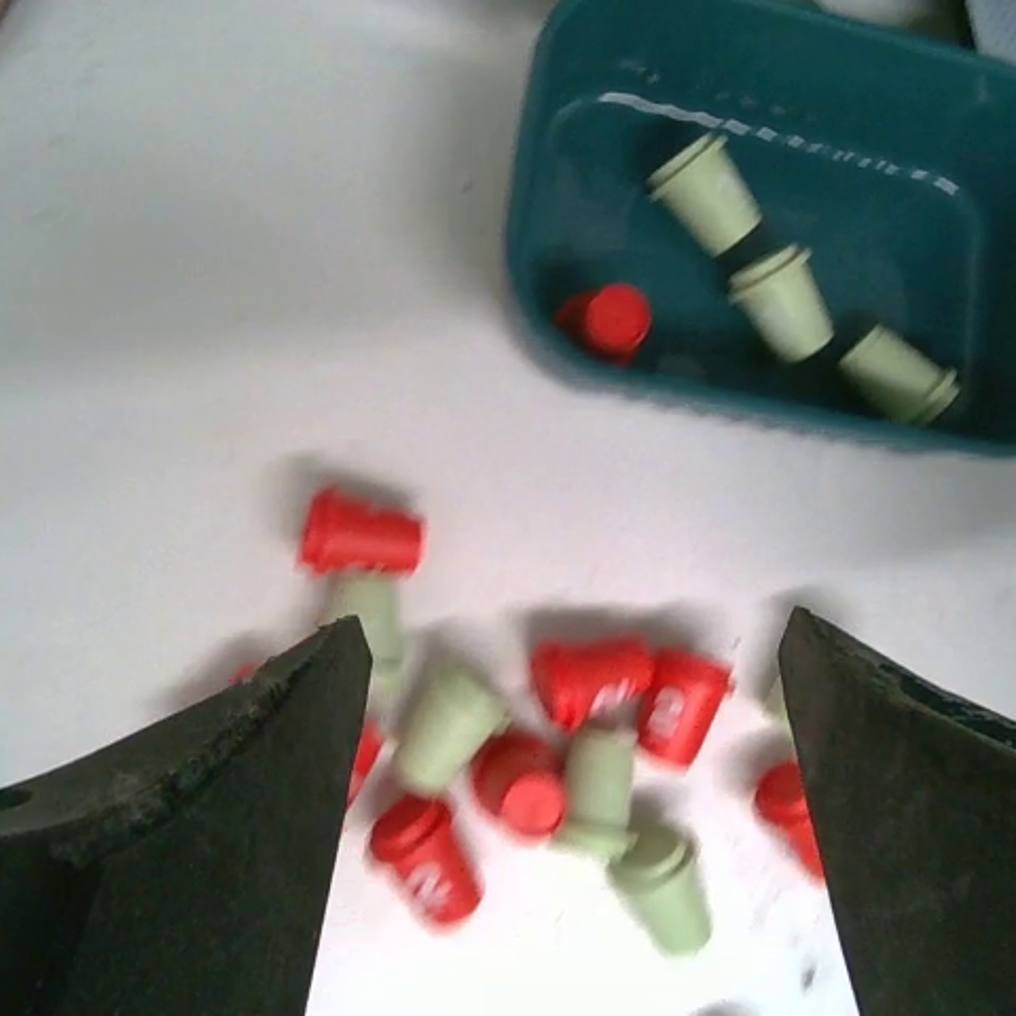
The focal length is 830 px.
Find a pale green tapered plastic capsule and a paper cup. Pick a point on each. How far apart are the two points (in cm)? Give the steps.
Pale green tapered plastic capsule: at (655, 877), depth ≈ 31.2 cm
Paper cup: at (697, 180), depth ≈ 34.3 cm
Difference across the image ≈ 27.7 cm
Depth difference = 34.3 - 31.2 = 3.1 cm
Distance = √(difference across the image² + depth difference²) = √(27.7² + 3.1²) = 27.9 cm
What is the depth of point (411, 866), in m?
0.30
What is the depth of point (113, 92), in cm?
33.6
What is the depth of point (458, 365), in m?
0.35
